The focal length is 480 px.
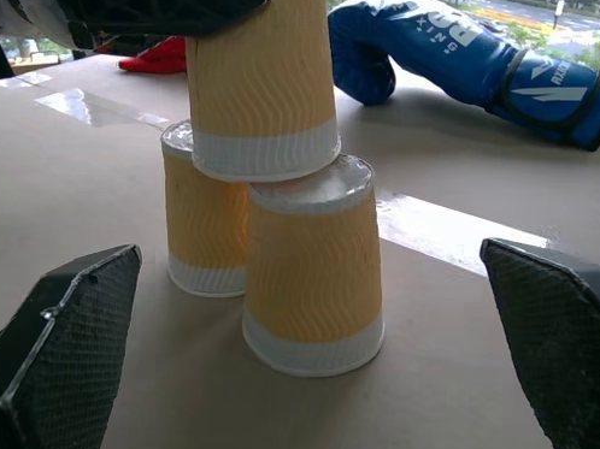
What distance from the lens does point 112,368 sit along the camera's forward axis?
8.2cm

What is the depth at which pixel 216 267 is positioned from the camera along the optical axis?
246 millimetres

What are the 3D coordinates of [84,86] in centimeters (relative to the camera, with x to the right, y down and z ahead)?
(-29.2, -18.8, 61.7)

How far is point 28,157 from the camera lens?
1.373 feet

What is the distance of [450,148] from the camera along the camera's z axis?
1.317ft

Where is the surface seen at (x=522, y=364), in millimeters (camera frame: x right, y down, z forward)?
(39, 25, 88)

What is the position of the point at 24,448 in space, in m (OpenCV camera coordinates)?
(-0.034, 0.028, 0.058)

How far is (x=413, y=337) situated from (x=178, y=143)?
0.14 metres

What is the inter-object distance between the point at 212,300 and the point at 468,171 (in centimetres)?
22.2

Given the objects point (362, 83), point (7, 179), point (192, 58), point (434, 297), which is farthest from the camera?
point (362, 83)

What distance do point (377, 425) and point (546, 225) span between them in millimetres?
182

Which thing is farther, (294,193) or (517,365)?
(294,193)

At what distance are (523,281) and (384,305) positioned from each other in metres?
0.16

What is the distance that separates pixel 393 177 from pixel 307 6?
21.0 centimetres

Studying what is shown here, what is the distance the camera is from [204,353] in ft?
0.72

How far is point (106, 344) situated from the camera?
80 millimetres

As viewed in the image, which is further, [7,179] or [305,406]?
[7,179]

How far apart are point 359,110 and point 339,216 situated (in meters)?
0.33

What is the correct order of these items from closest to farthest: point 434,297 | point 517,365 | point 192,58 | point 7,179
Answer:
point 517,365 → point 192,58 → point 434,297 → point 7,179

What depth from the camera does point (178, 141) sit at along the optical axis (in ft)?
0.75

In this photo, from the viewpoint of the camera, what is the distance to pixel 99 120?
49.8 centimetres

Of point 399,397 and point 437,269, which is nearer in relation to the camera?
point 399,397

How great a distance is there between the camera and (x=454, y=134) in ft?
1.40
